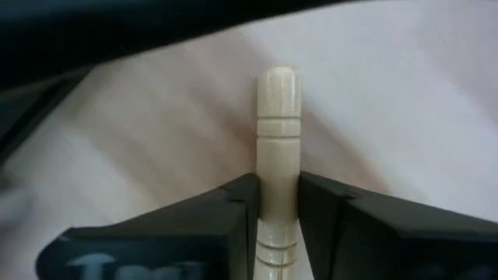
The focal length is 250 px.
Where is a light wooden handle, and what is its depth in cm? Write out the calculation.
Pixel: (278, 86)
Opposite edges: (256, 173), (298, 173)
Apparent size = 298 - 256 = 42 px
True size ≈ 1.7 cm
Distance = focal length * true size / apparent size = 250 * 1.7 / 42 = 10.1 cm
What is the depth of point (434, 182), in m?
0.12
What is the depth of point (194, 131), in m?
0.11
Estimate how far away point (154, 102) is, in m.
0.11
